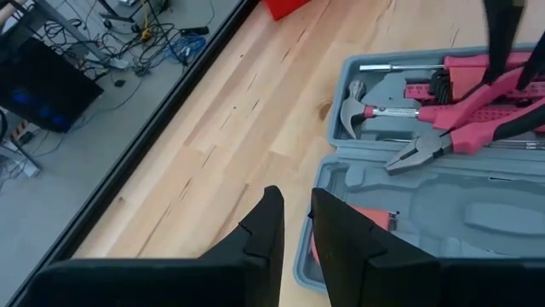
what depth is the spot at (x=478, y=112) at -> It's roughly 9.2 inches from the lens.
what depth is the spot at (x=188, y=136) at -> It's roughly 15.3 inches from the lens.
what depth is the spot at (x=279, y=182) at -> It's roughly 11.7 inches from the lens.
